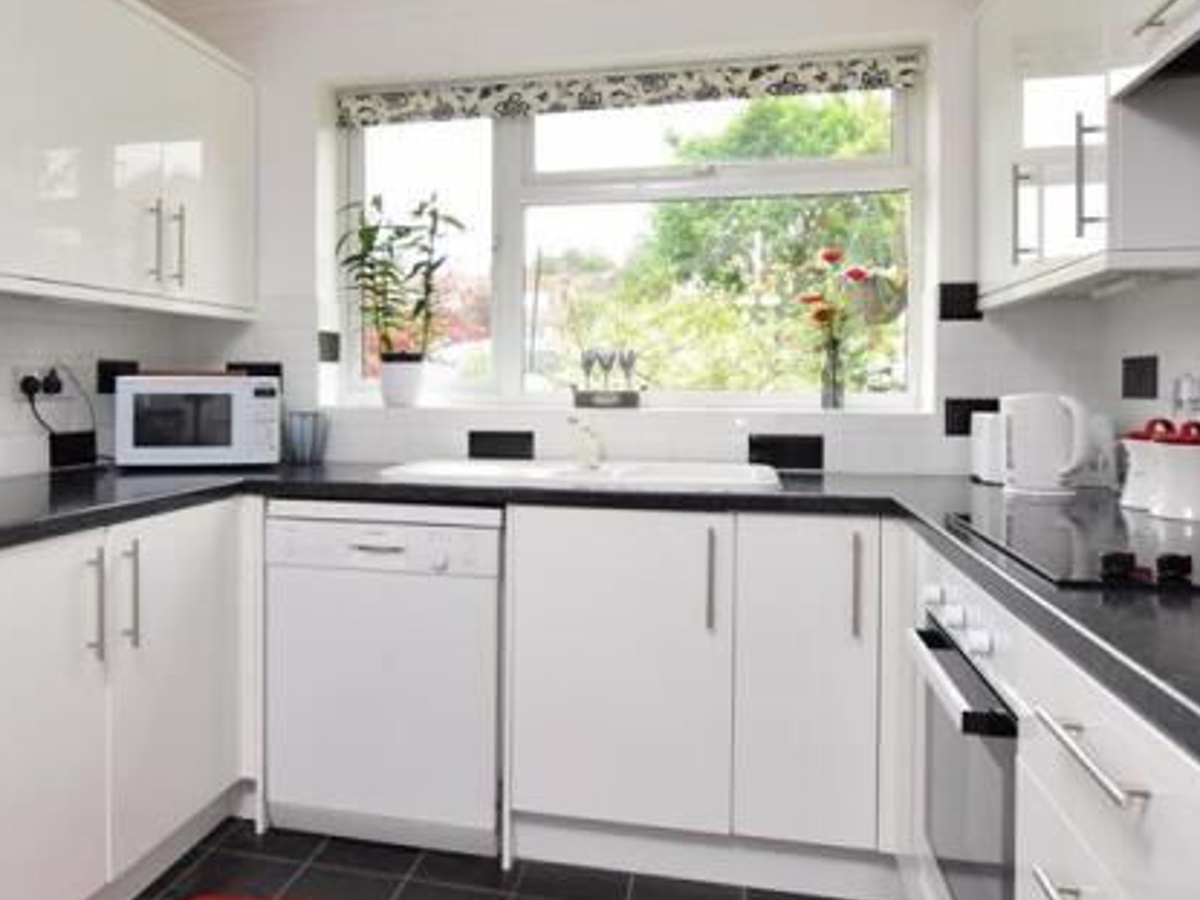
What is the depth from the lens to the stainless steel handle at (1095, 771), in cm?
89.1
